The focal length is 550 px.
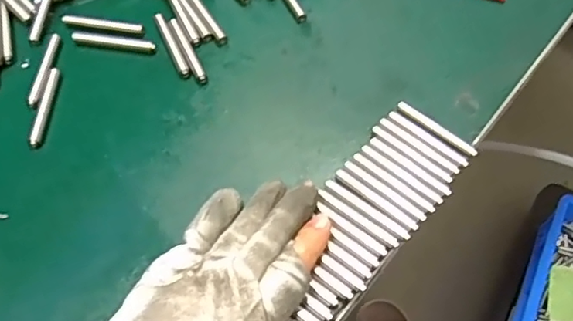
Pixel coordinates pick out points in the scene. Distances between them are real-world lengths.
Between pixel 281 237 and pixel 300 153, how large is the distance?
70mm

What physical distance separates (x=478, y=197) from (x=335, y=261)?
0.869 meters

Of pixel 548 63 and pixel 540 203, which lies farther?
pixel 548 63

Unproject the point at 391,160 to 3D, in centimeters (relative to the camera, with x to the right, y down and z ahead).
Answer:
(6.5, 0.0, 33.6)

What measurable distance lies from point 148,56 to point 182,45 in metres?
0.025

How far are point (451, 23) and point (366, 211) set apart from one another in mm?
175

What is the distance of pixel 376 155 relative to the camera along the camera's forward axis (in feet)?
1.107

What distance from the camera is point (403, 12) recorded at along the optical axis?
0.412m

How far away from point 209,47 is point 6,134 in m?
0.144

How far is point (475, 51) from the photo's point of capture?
1.269 ft

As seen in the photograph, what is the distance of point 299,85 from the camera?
0.374m

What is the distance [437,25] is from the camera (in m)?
0.404

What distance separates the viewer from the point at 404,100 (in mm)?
367

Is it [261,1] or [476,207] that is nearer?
[261,1]

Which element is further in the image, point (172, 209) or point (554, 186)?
point (554, 186)

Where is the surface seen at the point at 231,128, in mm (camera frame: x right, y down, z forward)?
(-35, -21, 361)

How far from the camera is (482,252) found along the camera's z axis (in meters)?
1.078

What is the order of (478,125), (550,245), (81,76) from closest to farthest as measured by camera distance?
(478,125)
(81,76)
(550,245)

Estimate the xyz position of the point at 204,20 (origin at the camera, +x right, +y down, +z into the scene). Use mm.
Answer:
(-58, -100, 399)

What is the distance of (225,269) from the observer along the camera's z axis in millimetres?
279

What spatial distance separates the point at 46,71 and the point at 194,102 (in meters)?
0.102

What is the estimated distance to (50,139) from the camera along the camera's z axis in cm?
36.2

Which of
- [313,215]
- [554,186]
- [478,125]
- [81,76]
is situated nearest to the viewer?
[313,215]
